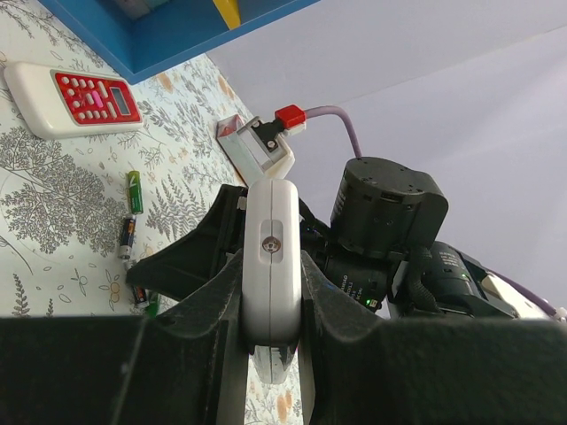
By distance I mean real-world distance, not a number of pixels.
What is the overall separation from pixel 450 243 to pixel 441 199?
616mm

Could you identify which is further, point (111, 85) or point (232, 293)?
point (111, 85)

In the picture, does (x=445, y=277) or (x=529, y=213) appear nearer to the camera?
(x=445, y=277)

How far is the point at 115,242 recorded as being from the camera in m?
0.297

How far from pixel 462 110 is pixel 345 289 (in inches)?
30.46

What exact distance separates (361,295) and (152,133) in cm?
29.7

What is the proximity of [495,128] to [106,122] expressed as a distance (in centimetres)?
83.7

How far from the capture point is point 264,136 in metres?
0.266

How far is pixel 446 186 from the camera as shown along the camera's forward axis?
805 mm

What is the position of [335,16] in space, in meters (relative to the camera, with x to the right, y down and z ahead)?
(0.117, -0.395, 0.683)

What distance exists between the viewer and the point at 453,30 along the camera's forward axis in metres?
0.774

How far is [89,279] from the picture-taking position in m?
0.260

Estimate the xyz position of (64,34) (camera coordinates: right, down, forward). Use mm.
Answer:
(-191, -163, 309)

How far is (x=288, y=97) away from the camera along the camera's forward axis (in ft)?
2.928

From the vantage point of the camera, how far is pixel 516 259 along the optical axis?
720mm

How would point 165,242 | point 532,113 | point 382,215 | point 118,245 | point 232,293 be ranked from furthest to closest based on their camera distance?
point 532,113 > point 165,242 > point 118,245 > point 382,215 > point 232,293

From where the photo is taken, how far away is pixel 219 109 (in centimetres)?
65.2

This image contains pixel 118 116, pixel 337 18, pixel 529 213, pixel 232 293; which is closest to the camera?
pixel 232 293

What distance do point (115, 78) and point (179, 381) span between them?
365 millimetres

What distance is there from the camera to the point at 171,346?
0.038m

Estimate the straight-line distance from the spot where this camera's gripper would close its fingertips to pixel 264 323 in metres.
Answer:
0.055

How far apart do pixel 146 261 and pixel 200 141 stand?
11.30 inches

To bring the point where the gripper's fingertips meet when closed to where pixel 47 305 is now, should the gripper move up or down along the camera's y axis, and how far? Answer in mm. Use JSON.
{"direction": "down", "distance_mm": 40}

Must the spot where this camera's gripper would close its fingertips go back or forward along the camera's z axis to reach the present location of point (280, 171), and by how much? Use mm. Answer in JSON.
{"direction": "forward", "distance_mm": 120}

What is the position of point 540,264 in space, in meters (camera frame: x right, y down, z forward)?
(0.541, 0.100, 0.703)

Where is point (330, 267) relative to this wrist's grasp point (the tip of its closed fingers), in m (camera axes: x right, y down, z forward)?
(0.041, 0.020, 0.107)

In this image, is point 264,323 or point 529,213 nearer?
point 264,323
